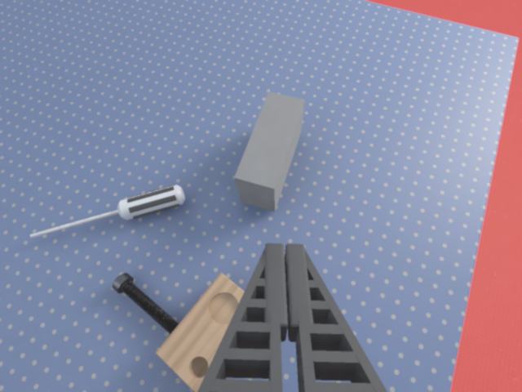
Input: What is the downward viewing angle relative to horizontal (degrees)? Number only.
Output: 66
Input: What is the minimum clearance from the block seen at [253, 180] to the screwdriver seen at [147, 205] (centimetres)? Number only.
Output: 5
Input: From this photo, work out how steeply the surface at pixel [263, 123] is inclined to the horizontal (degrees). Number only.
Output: 0
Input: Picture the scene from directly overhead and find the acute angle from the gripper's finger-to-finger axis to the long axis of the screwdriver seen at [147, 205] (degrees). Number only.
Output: 18
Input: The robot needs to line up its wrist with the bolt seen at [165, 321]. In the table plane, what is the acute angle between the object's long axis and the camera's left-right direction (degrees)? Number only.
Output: 37
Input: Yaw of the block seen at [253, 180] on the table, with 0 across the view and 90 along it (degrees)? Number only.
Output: 72
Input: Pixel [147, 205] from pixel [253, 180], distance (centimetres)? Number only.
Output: 10
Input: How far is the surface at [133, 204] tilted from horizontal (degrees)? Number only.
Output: 8
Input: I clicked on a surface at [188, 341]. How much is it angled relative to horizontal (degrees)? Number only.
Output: 0
